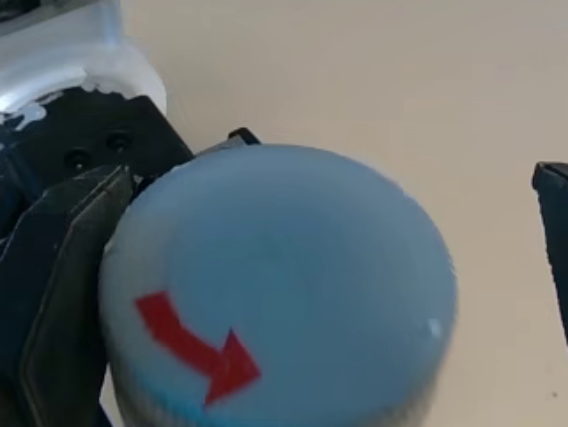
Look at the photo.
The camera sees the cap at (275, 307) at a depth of 10.0 centimetres.
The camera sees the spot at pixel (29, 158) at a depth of 14.8 centimetres.
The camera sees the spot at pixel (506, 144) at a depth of 41.9 centimetres.
